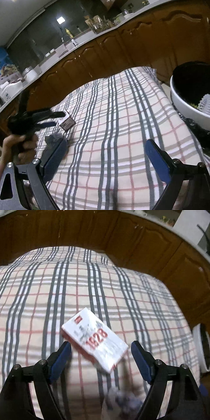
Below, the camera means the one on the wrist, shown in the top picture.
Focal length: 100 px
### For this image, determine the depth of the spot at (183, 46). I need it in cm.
approximately 41.4 cm

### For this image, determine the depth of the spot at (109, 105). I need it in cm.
approximately 29.5 cm

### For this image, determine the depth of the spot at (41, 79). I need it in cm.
approximately 141.3 cm

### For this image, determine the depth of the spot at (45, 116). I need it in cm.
approximately 22.5 cm

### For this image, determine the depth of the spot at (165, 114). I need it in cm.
approximately 16.0 cm

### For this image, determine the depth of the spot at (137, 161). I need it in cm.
approximately 13.4 cm

